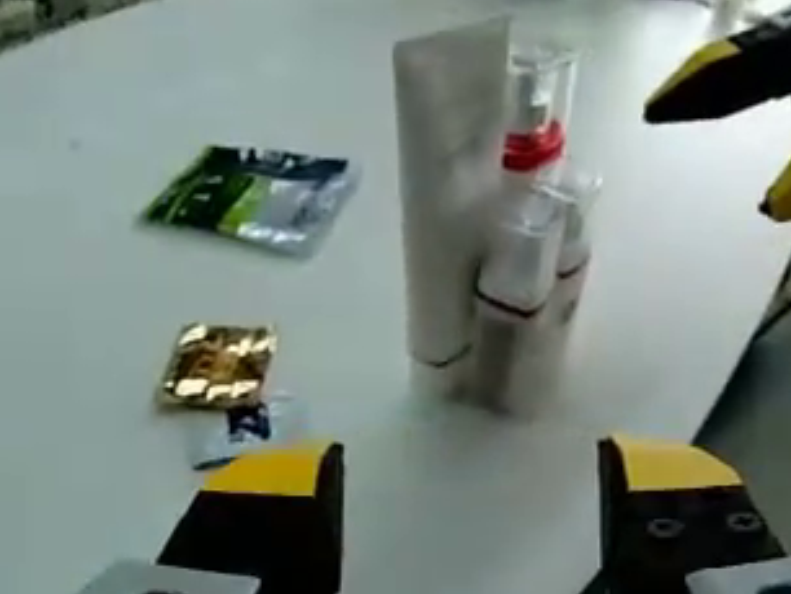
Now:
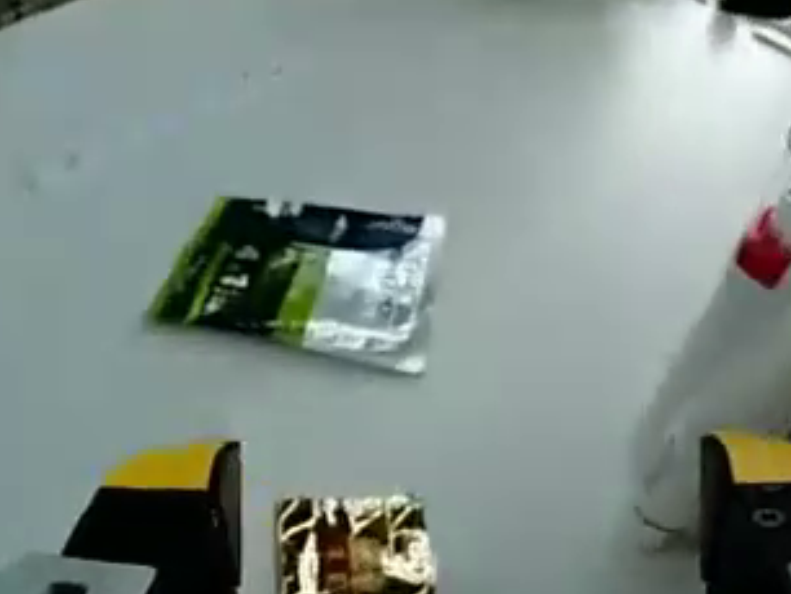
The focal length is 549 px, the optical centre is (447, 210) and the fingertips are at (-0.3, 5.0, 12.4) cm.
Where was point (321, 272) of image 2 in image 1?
[264, 192]
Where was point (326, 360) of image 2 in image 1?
[251, 245]
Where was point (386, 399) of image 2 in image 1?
[285, 271]
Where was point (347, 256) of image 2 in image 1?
[284, 183]
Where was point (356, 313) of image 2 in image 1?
[280, 218]
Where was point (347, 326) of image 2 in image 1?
[270, 226]
